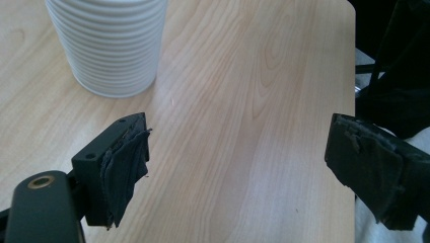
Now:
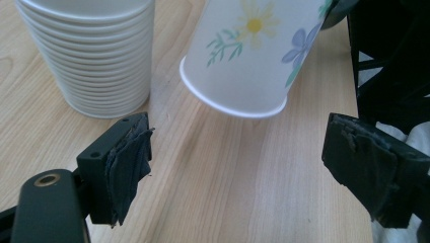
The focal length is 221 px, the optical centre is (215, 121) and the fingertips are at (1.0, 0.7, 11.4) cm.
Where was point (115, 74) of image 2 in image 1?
[125, 55]
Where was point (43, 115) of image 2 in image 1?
[52, 90]
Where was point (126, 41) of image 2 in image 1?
[139, 23]
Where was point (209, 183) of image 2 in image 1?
[206, 168]
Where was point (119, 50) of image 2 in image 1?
[131, 32]
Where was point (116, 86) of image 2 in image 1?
[124, 67]
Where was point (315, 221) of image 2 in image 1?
[303, 211]
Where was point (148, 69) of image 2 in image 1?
[157, 52]
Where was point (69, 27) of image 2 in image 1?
[86, 6]
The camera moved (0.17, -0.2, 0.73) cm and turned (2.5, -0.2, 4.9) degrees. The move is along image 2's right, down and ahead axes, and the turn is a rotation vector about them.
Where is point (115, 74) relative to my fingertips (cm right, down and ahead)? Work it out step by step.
Same point in image 1: (125, 55)
Lens distortion: small
With the camera's turn undone = (125, 55) rotated by (-2.5, 0.2, -4.9) degrees = (122, 73)
Shift in x = 122 − 115 = 7 px, too small to triangulate
Estimated depth ≈ 14.2 cm
Right of the camera = (x − centre x) × depth / focal length = (115 − 215) × 14.2 / 221 = -6.4 cm
Down from the camera = (y − centre y) × depth / focal length = (74 − 121) × 14.2 / 221 = -3.0 cm
Offset = (right, down, depth) − fingertips = (-6.4, -3.0, 14.2) − (1.0, 0.7, 11.4) = (-7.4, -3.7, 2.8) cm
Would the fingertips close on that exact spot? no
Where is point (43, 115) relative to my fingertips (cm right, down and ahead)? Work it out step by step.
Same point in image 1: (52, 90)
Lens distortion: small
With the camera's turn undone = (52, 90) rotated by (-2.5, 0.2, -4.9) degrees = (52, 114)
Shift in x = 52 − 43 = 9 px, too small to triangulate
Estimated depth ≈ 16.8 cm
Right of the camera = (x − centre x) × depth / focal length = (43 − 215) × 16.8 / 221 = -13.1 cm
Down from the camera = (y − centre y) × depth / focal length = (115 − 121) × 16.8 / 221 = -0.5 cm
Offset = (right, down, depth) − fingertips = (-13.1, -0.5, 16.8) − (1.0, 0.7, 11.4) = (-14.1, -1.2, 5.4) cm
Would the fingertips close on that exact spot? no
